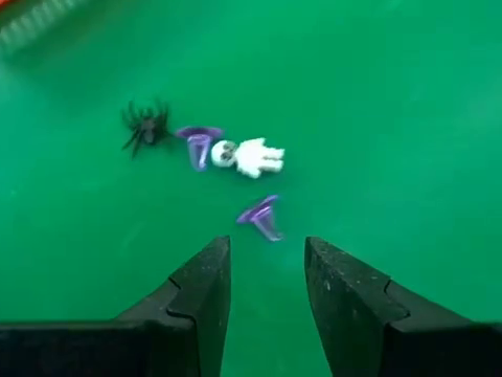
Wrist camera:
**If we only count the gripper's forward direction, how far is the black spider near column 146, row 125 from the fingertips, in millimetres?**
~84 millimetres

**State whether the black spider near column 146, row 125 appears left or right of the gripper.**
Left

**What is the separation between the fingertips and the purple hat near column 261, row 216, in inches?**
~2.5 inches

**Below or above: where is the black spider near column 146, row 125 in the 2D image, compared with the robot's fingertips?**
Above

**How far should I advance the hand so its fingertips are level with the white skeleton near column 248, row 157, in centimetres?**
~7.1 centimetres

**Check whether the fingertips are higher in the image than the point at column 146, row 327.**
Yes

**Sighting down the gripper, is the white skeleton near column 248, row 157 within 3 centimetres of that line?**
Yes

